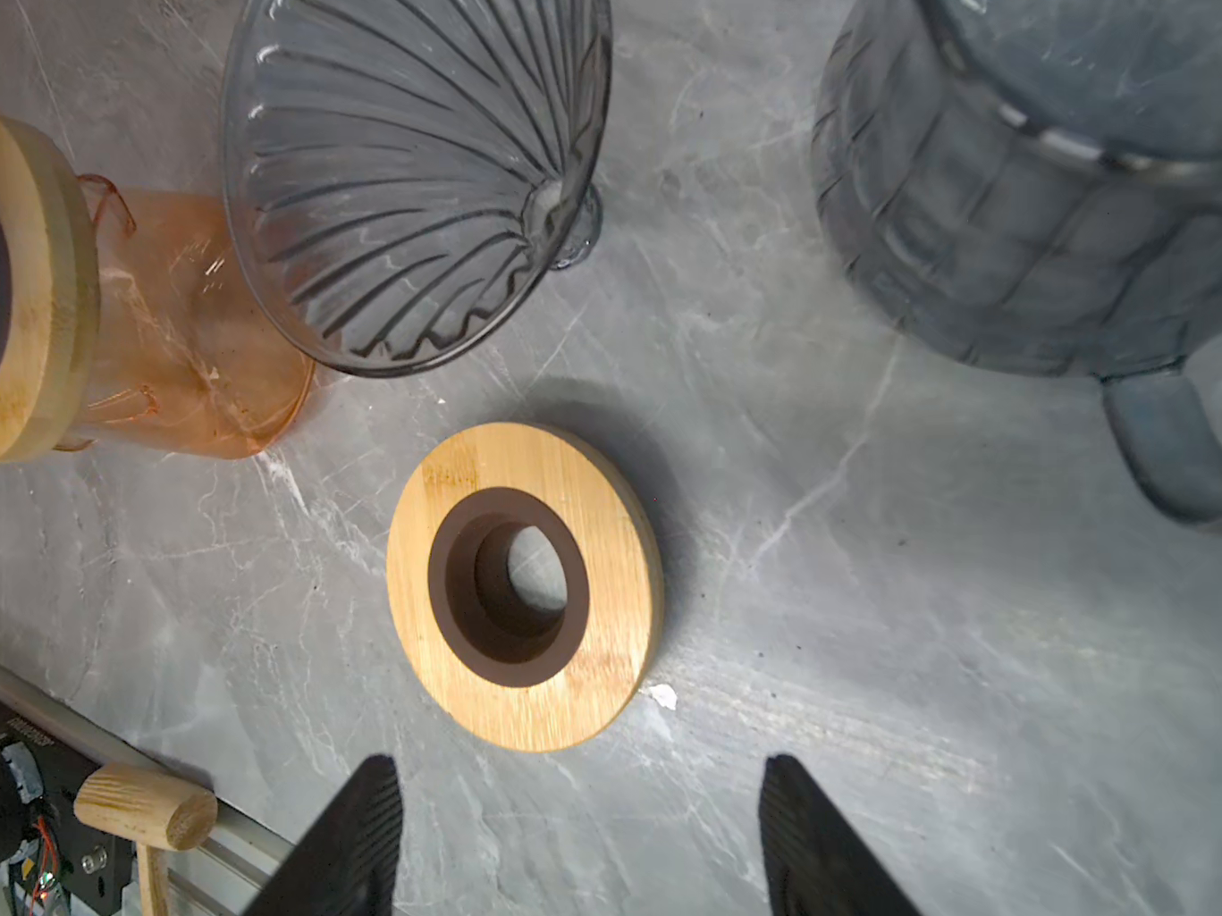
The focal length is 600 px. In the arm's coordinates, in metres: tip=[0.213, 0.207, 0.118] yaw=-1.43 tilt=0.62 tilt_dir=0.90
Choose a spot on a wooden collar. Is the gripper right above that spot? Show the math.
Wooden collar: at (50, 296)
Going straight down, the gripper lands at: (731, 604)
Offset right in the image ≈ -0.162 m
Offset up in the image ≈ 0.087 m
Image right, in the arm's axes = (cos(yaw), sin(yaw)) = (cos(-1.43), sin(-1.43)) = (0.140, -0.990)
Image up, in the arm's axes = (-sin(yaw), cos(yaw)) = (0.990, 0.140)
Move = offset right * image right + offset up * image up = -0.162 * (0.140, -0.990) + 0.087 * (0.990, 0.140) = (0.063, 0.173) m
New position = tip + move = (0.213, 0.207) + (0.063, 0.173) = (0.276, 0.380) m
Distance to move = sqrt(0.063^2 + 0.173^2) = 0.184 m
Lined up (within 0.02 m)? 0.184 >= 0.02, so no
